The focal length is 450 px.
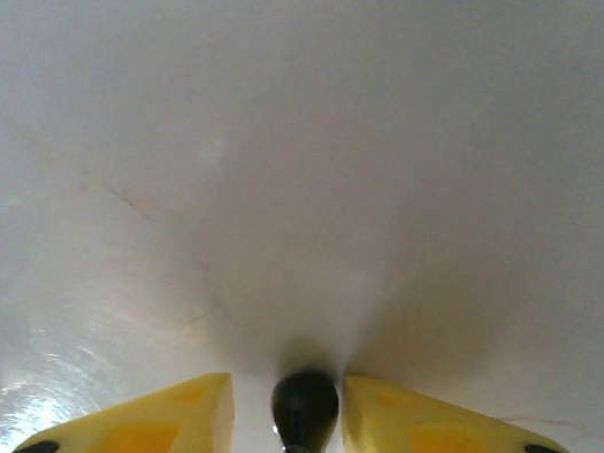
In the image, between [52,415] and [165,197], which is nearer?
[165,197]

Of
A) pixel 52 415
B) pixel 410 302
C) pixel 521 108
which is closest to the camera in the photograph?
pixel 521 108

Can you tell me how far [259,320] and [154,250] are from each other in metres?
0.02

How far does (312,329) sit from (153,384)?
0.168 feet

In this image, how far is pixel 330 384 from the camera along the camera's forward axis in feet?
0.29

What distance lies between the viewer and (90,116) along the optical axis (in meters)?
0.07

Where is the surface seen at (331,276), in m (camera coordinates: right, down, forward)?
(0.005, 0.008, 0.074)

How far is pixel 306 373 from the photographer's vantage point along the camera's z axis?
90 mm

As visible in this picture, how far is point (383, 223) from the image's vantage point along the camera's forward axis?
0.07 metres

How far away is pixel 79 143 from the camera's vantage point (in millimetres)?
69

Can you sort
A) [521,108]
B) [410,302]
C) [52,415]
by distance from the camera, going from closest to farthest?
[521,108], [410,302], [52,415]

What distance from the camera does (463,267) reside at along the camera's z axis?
67 mm

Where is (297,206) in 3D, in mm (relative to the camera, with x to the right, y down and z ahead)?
(-1, -3, 67)

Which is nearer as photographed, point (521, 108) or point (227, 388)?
point (521, 108)

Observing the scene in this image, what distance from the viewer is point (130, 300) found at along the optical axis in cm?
9.1

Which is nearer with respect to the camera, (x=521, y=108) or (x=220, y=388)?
(x=521, y=108)

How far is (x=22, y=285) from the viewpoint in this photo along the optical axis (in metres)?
0.10

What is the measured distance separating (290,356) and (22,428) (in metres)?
0.12

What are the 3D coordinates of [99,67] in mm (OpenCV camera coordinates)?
(-28, -22, 60)

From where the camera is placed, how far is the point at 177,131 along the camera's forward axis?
6.3 cm

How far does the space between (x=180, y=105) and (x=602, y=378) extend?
7.8 centimetres
